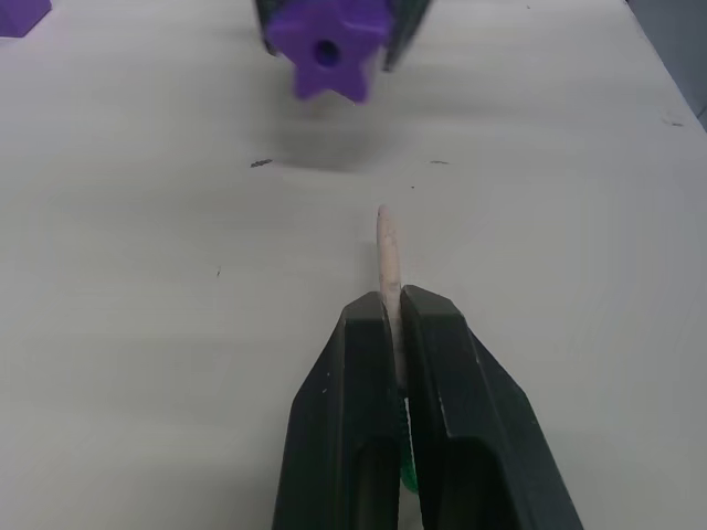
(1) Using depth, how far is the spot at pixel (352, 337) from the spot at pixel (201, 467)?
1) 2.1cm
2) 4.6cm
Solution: 2)
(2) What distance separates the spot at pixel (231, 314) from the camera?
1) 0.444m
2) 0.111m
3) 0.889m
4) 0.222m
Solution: 2)
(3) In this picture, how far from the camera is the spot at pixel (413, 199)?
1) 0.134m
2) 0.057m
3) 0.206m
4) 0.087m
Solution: 1)
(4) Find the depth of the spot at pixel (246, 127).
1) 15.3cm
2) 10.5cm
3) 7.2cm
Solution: 1)
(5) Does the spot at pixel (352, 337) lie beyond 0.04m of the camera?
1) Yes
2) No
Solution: 1)
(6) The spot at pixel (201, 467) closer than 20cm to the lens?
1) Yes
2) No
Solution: 1)
